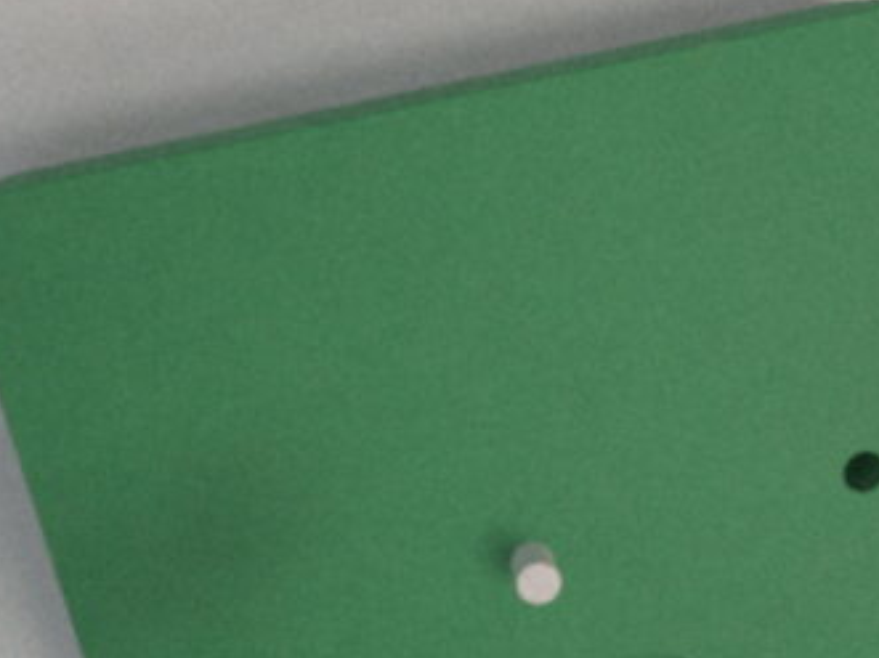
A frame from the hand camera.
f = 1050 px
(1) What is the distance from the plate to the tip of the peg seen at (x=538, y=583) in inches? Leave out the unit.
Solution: 0.3
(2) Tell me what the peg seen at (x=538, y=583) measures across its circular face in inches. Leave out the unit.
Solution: 0.3
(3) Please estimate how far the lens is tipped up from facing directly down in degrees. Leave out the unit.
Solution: 16
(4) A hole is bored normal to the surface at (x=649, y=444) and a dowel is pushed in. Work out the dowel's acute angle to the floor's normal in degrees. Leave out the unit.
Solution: 0
